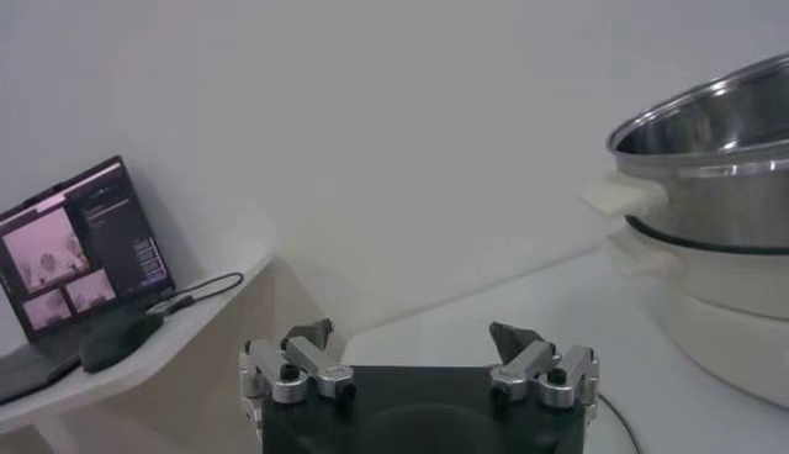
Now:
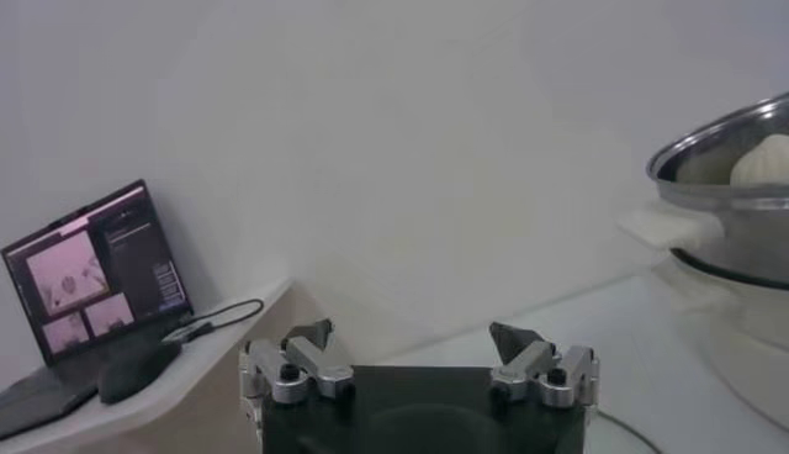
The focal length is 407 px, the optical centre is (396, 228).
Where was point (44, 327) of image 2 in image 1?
[25, 304]
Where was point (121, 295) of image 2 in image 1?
[102, 271]
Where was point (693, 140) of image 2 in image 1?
[651, 115]
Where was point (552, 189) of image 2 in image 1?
[525, 164]
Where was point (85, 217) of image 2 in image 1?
[62, 194]
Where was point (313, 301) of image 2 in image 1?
[294, 275]
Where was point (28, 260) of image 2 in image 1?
[5, 238]
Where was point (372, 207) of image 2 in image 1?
[351, 183]
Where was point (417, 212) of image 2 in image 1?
[394, 187]
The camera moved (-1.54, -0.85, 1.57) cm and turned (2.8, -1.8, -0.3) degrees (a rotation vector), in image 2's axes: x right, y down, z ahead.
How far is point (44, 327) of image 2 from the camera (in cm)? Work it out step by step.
Match in image 1: (25, 304)
Lens distortion: small
Corrected for the turn = (25, 304) rotated by (-2.8, 1.8, 0.3) degrees = (44, 321)
Disparity in y = 321 − 327 = -6 px, too small to triangulate
Depth ≈ 78.3 cm
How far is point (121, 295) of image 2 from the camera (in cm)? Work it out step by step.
Match in image 1: (102, 271)
Lens distortion: small
Corrected for the turn = (102, 271) rotated by (-2.8, 1.8, 0.3) degrees = (119, 289)
Disparity in y = 289 − 295 = -6 px, too small to triangulate
Depth ≈ 73.7 cm
